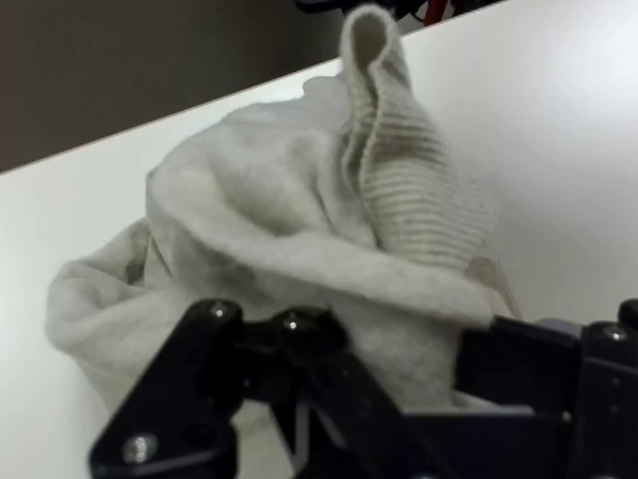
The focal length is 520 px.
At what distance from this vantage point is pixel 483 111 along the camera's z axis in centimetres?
41.3

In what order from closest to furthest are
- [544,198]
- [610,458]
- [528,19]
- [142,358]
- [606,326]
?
[610,458]
[606,326]
[142,358]
[544,198]
[528,19]

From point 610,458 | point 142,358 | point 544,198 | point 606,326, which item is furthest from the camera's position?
point 544,198

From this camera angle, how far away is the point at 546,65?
0.423 m

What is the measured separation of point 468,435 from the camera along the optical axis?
0.092 meters

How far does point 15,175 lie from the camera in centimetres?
39.2

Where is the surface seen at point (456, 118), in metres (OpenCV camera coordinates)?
(0.107, -0.095, 0.411)

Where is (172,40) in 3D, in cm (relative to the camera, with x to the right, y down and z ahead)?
(-46.1, -62.4, 159.9)

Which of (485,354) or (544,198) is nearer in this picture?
(485,354)

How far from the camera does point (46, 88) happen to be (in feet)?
5.118

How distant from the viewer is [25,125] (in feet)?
5.016

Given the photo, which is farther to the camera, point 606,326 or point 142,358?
point 142,358

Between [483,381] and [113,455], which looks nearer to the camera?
[113,455]

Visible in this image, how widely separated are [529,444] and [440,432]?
0.048 ft

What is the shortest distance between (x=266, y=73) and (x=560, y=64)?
1241 millimetres

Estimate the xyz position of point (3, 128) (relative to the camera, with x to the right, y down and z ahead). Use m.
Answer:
(-0.961, -0.337, 1.526)

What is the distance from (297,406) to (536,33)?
423 millimetres

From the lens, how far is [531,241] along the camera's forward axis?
1.269 ft

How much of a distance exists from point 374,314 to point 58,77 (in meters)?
1.742

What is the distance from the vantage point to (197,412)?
3.75 inches

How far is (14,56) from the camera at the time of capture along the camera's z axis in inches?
62.58

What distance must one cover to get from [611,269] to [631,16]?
0.215 metres

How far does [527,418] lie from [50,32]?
1.893 meters
